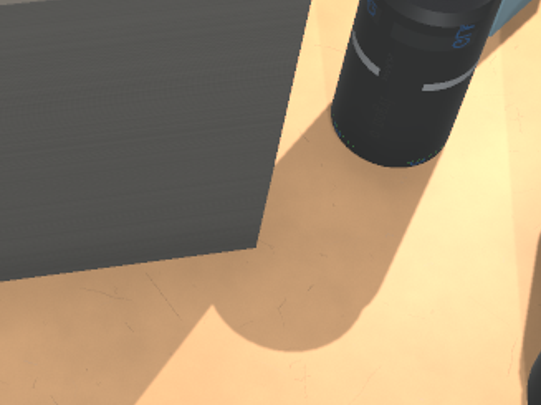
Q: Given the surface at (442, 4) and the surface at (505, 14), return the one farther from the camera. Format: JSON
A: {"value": "surface at (505, 14)"}
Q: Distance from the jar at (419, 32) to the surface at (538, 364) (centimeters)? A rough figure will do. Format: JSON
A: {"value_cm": 17}
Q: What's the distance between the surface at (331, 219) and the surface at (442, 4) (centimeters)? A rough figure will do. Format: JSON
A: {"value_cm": 15}
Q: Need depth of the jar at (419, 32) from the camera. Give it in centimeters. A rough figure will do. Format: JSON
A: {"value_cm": 72}
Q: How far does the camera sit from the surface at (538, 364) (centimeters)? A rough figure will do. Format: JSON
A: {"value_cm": 75}
